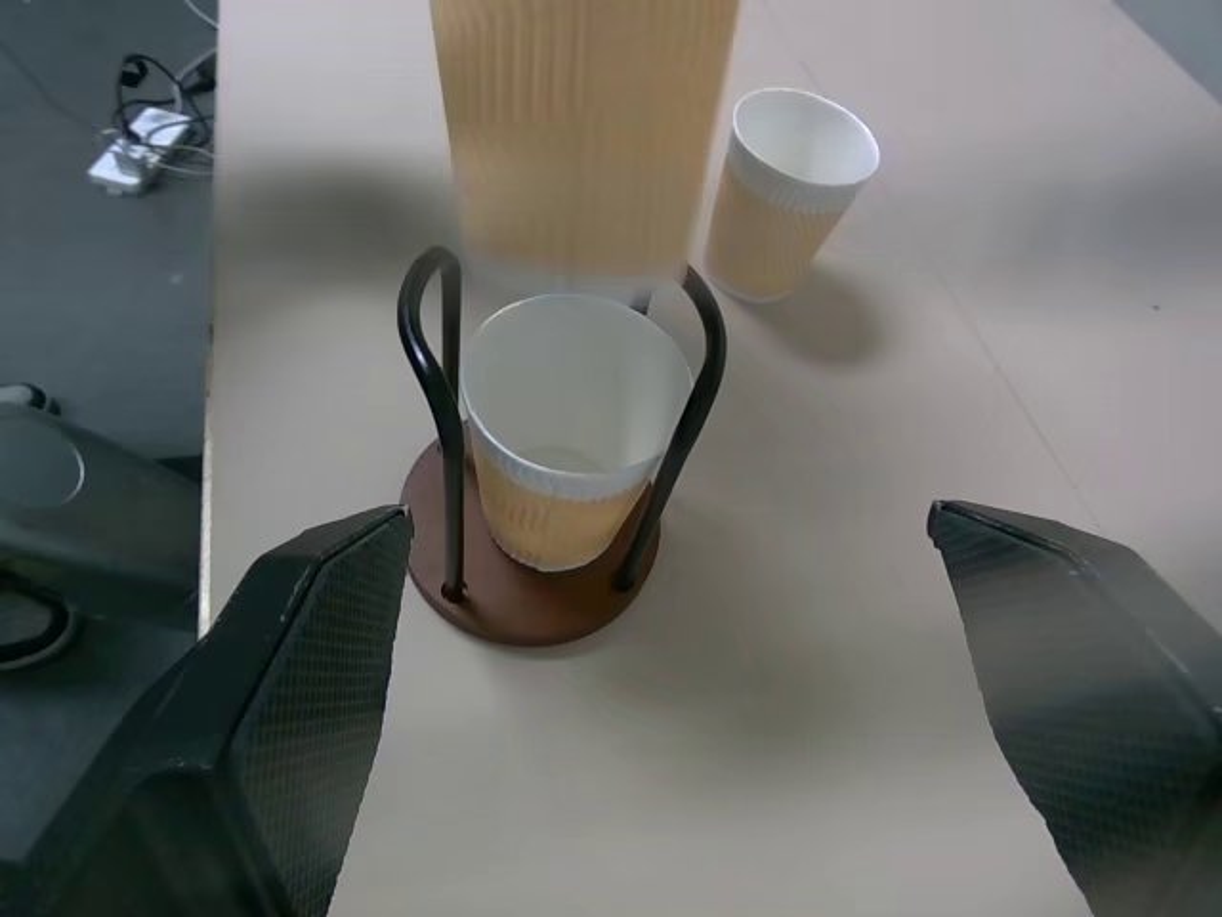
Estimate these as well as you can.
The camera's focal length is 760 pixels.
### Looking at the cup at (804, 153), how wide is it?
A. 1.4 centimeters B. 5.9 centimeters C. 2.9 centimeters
B

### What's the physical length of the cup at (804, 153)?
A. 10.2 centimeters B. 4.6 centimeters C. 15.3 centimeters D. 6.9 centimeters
A

